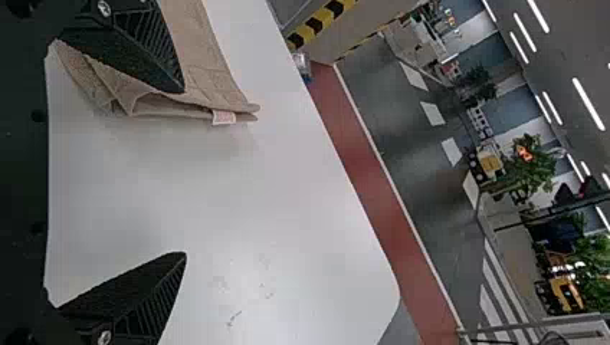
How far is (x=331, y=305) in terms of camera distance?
36.1cm

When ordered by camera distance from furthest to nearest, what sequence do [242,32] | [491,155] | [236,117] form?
[491,155]
[242,32]
[236,117]

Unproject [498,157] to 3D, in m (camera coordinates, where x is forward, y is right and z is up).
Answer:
(8.580, 5.218, 0.381)

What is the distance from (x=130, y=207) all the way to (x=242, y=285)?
11.6 centimetres

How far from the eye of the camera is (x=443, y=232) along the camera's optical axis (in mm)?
3884

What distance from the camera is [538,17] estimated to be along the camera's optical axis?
6696 mm

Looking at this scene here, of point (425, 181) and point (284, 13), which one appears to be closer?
point (284, 13)

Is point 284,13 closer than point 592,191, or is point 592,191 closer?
point 284,13

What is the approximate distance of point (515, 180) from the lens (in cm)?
768.2

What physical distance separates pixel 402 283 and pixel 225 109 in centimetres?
240.0

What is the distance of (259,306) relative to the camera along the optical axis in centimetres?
28.4

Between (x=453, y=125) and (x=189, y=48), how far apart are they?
10.10 metres

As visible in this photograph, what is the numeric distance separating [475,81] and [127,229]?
46.914ft

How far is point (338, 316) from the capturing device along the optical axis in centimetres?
36.3

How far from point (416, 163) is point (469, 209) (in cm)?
240.0

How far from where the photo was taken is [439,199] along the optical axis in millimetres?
4402

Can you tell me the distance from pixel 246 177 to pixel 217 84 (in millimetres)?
109

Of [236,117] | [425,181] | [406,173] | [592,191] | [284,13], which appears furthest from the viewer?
[592,191]

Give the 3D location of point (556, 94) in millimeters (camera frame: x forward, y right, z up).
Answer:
(8491, 6760, 2116)

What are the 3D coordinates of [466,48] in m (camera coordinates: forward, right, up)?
(11.707, 5.931, 4.650)

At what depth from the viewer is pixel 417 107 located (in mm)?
6007

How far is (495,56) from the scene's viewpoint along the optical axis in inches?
467.03

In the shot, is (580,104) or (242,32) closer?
(242,32)
